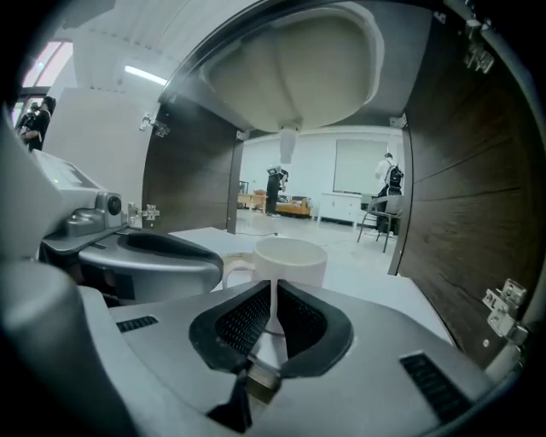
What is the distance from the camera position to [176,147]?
1.214ft

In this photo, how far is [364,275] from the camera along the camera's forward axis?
0.801 ft

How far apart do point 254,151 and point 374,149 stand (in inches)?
160.88

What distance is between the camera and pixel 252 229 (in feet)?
5.348

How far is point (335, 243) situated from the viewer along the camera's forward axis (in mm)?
1313

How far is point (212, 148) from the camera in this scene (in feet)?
1.663

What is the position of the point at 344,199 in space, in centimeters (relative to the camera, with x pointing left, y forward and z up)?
(-174.6, 292.6, 46.4)

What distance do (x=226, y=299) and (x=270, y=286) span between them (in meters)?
0.038

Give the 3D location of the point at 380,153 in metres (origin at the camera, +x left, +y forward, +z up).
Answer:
(-3.053, 2.831, 1.859)

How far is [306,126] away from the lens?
322mm

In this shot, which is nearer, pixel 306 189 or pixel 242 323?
pixel 242 323

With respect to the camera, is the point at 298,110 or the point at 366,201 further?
the point at 366,201

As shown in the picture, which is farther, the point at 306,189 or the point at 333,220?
the point at 306,189

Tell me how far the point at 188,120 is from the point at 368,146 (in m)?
4.385

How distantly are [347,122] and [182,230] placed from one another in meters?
0.764

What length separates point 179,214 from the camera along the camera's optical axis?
1.424ft

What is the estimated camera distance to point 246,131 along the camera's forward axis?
622 millimetres
